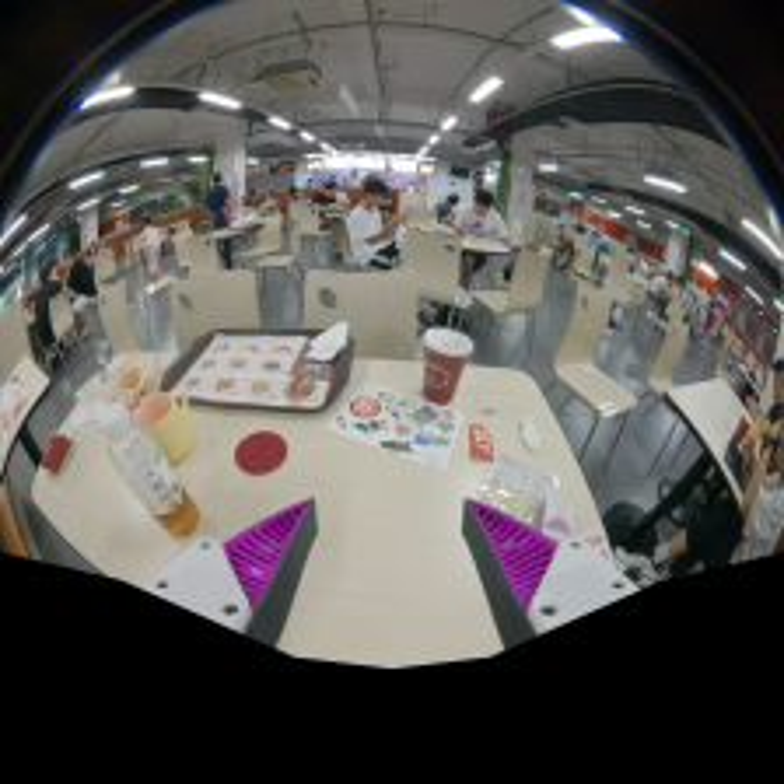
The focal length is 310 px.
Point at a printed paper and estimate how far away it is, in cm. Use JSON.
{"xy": [397, 421], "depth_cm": 54.1}
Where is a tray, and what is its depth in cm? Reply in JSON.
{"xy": [257, 369], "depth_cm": 61.4}
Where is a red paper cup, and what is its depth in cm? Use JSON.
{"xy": [446, 365], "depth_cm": 52.6}
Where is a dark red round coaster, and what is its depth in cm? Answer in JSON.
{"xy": [264, 453], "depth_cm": 45.2}
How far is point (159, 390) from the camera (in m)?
0.548
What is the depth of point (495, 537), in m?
0.110
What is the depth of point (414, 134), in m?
5.247
